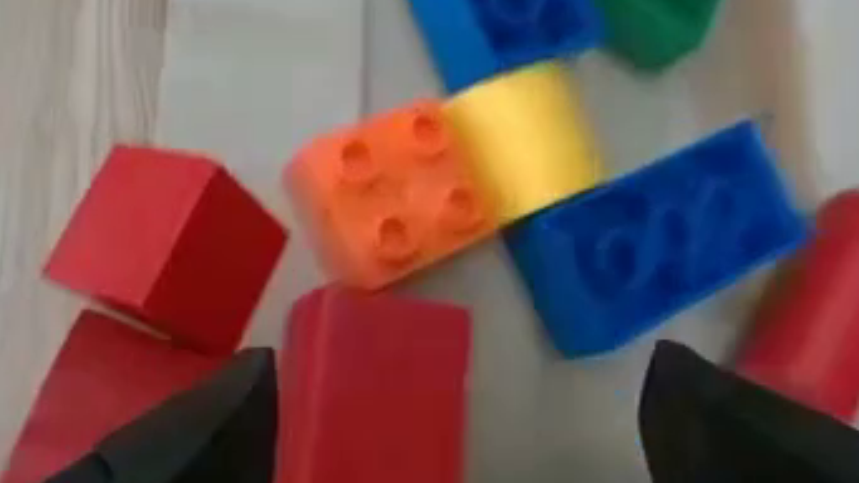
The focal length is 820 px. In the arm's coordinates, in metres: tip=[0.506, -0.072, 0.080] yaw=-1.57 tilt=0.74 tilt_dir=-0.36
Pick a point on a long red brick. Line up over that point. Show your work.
Long red brick: pixel (361, 464)
Spot straight below the gripper: (381, 419)
Offset right in the picture ~ -0.003 m
Offset up in the picture ~ -0.007 m
Picture right, in the arm's axes = (cos(yaw), sin(yaw)) = (cos(-1.57), sin(-1.57)) = (0.001, -1.000)
Picture up, in the arm's axes = (-sin(yaw), cos(yaw)) = (1.000, 0.001)
Move = offset right * picture right + offset up * picture up = -0.003 * (0.001, -1.000) + (-0.007) * (1.000, 0.001) = (-0.007, 0.003) m
New position = tip + move = (0.506, -0.072) + (-0.007, 0.003) = (0.499, -0.069) m
Distance to move = sqrt((-0.007)**2 + 0.003**2) = 0.008 m
Lined up to begin with (within 0.02 m)? 0.008 < 0.02, so yes
